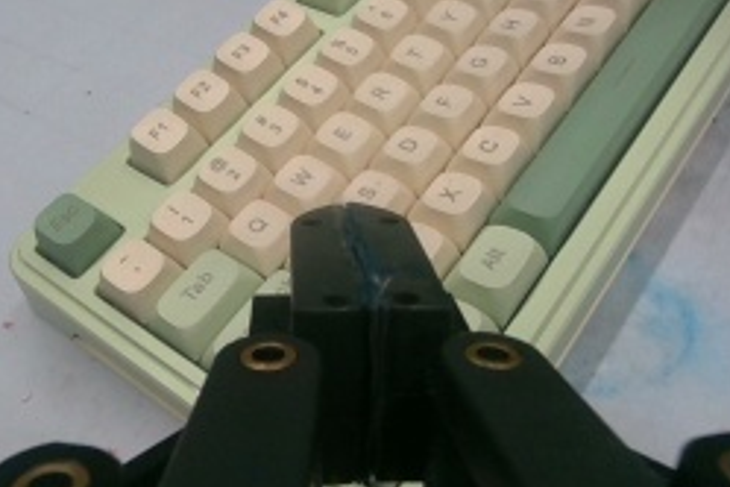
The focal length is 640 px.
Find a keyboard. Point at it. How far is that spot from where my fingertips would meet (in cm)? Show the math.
Where the fingertips would meet: at (339, 274), depth ~ 10.8 cm
Keyboard: at (482, 89), depth ~ 18.1 cm
Ahead = object depth - fingertip depth = 18.1 - 10.8 = 7.3 cm
Right of the fingertips ~ 4.4 cm
Down from the fingertips ~ -5.6 cm
Distance = sqrt(ahead**2 + right**2 + down**2) = sqrt(7.3**2 + 4.4**2 + (-5.6)**2) = 10.2 cm
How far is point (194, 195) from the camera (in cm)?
17.3
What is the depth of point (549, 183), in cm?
15.9
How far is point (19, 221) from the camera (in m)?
0.236
